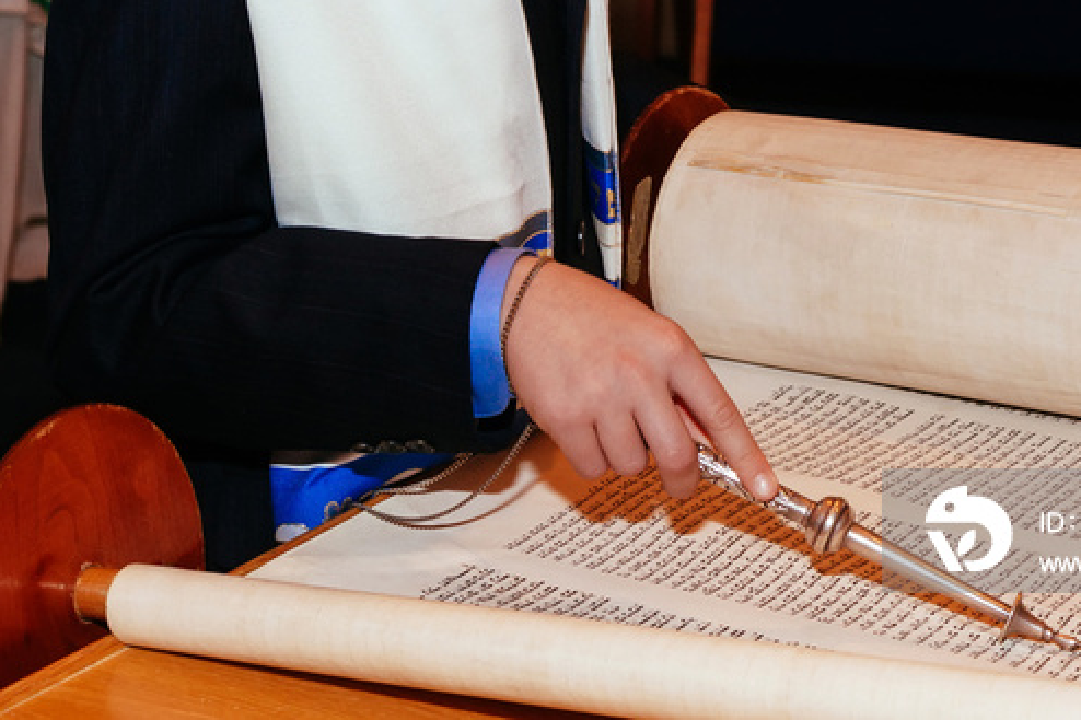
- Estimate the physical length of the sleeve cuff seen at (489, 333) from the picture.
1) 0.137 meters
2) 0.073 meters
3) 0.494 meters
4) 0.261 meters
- 2)
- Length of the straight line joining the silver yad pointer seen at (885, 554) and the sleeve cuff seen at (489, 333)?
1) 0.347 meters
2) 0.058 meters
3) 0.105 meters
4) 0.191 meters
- 4)
